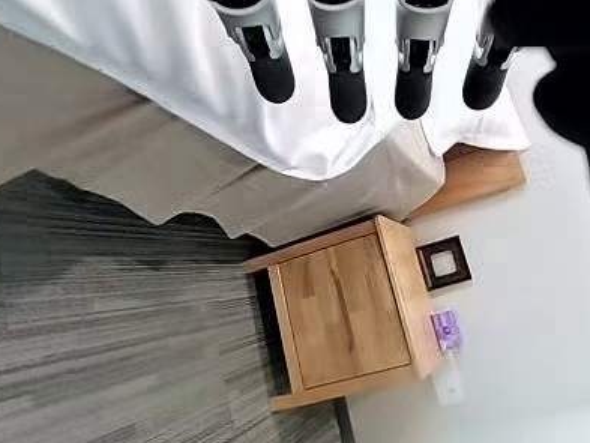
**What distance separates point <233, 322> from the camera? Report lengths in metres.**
1.136 m

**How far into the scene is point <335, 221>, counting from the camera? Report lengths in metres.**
1.109 m

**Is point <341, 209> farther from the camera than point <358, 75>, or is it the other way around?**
point <341, 209>

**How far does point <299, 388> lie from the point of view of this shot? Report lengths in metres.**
1.135 m

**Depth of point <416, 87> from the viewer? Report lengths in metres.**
0.166 m

